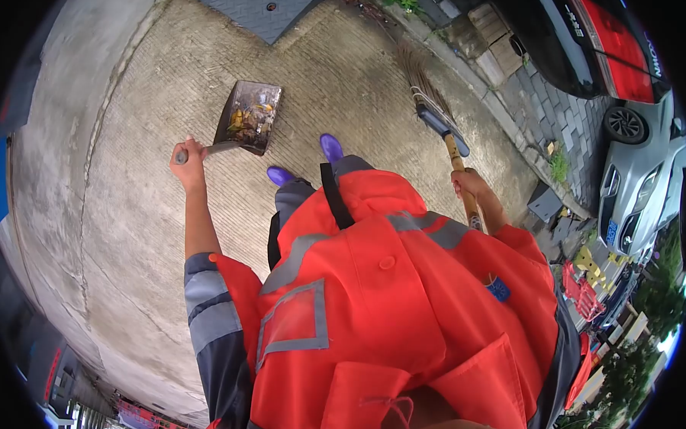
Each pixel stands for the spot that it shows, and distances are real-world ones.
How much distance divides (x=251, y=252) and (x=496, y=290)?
4.543ft

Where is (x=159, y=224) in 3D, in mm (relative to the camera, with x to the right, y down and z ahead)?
(-1186, 58, 1170)

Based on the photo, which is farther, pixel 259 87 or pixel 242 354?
pixel 259 87

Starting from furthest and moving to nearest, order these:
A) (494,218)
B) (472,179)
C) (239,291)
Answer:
1. (472,179)
2. (494,218)
3. (239,291)

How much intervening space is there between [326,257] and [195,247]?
0.753 feet

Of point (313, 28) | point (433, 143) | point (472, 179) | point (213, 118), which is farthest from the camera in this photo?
point (433, 143)

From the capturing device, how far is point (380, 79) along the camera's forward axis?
1.027 meters

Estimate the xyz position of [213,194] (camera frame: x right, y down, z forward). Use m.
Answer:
(-0.742, -0.120, 1.194)

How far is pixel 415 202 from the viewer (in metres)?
0.473

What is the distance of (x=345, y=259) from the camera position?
22.8 cm

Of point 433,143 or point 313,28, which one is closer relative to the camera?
point 313,28

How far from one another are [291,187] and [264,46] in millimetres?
738

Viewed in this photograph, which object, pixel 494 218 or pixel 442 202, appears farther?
pixel 442 202

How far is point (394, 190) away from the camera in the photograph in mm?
486

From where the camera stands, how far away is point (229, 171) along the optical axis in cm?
114.6

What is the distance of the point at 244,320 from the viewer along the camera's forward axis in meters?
0.251

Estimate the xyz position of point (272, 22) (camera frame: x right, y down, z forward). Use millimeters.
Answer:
(-324, -894, 779)

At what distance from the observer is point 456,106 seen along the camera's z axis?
3.723 ft

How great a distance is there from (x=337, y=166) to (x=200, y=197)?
1.939 ft

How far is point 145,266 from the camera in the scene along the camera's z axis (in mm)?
1334

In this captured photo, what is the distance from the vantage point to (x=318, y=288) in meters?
0.223

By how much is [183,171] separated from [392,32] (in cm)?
114.6

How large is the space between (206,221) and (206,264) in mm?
93
